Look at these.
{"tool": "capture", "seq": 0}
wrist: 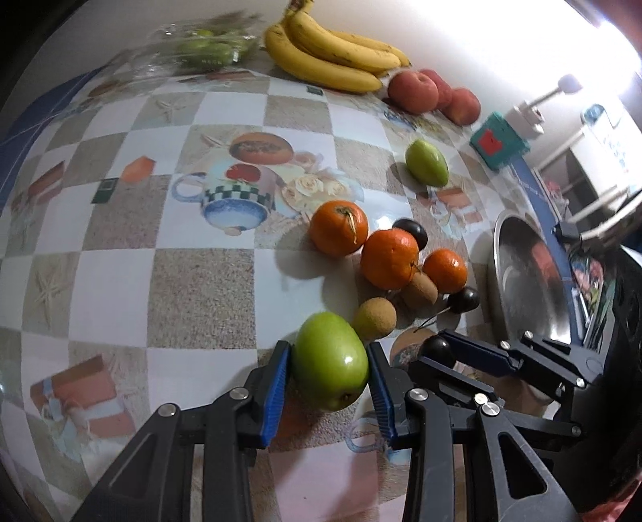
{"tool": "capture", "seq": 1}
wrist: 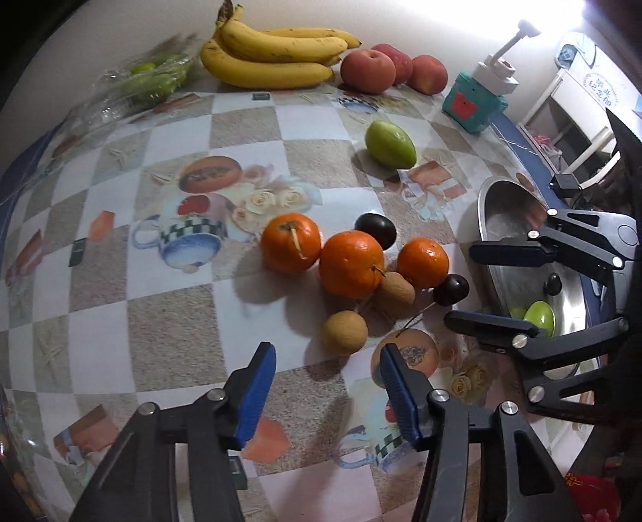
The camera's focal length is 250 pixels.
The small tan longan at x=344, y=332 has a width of 0.025 m.
